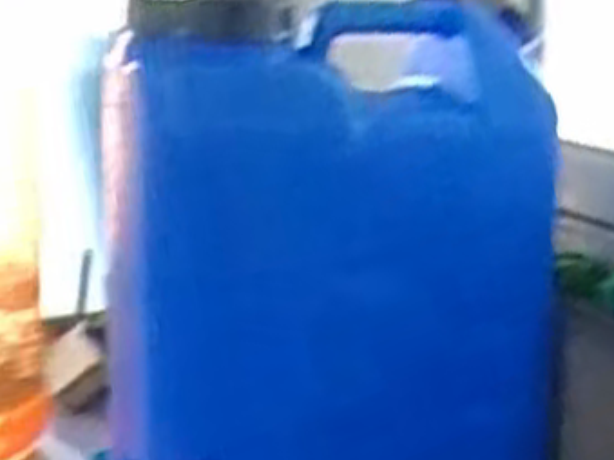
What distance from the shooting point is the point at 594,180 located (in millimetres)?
1115

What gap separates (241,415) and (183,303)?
0.091 meters

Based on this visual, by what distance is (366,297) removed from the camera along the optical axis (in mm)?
1015

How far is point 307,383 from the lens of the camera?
3.350 ft

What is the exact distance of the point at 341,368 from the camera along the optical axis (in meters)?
1.021

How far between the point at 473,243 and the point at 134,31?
11.04 inches

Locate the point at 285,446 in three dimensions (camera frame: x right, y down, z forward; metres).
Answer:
(-0.015, 0.155, 1.022)

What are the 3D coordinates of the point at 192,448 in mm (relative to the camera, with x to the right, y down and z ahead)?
(-82, 158, 1035)

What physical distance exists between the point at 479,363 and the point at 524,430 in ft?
0.196

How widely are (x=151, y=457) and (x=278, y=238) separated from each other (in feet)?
0.622

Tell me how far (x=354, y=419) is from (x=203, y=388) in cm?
11.1

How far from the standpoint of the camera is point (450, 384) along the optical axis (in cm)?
102.1

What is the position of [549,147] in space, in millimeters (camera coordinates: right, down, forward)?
(180, -61, 1047)

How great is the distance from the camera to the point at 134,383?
1.100m

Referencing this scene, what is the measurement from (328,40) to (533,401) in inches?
11.79

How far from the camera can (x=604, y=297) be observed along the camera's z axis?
1.074 metres

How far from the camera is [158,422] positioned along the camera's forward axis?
41.47 inches

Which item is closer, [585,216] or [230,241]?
[230,241]

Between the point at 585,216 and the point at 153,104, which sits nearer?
the point at 153,104

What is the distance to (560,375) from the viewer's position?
3.443 ft
